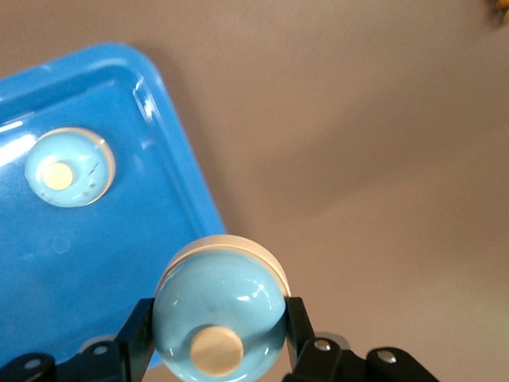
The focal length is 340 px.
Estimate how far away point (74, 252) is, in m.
0.295
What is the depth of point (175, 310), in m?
0.131
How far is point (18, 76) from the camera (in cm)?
22.9
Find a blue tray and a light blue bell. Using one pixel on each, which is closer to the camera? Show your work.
Blue tray: at (22, 284), depth ≈ 29.3 cm
Light blue bell: at (221, 313), depth ≈ 12.7 cm
Compare the depths: 12.7 < 29.3
Closer: light blue bell
